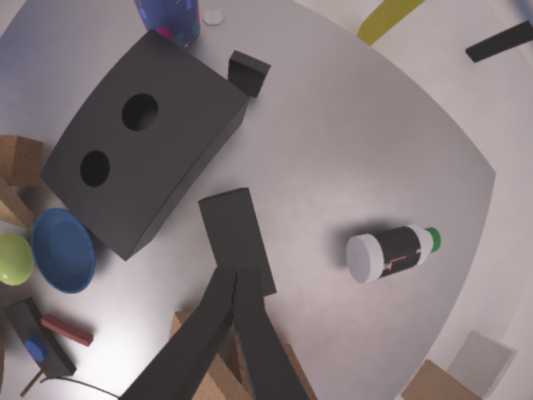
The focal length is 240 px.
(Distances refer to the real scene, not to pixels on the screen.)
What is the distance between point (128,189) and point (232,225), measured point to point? Around 7 cm.
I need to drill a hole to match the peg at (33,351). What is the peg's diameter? Around 3 cm.
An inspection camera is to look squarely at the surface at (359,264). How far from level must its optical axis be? Around 0 degrees.
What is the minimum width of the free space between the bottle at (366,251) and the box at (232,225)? Around 9 cm.
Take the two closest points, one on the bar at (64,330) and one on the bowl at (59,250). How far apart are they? Around 6 cm.
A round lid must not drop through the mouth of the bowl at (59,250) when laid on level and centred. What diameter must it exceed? Around 8 cm.
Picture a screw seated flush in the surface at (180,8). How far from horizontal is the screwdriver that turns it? Around 0 degrees.
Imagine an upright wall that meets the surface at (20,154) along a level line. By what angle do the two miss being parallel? Around 0 degrees.
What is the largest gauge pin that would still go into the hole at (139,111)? Around 3 cm.
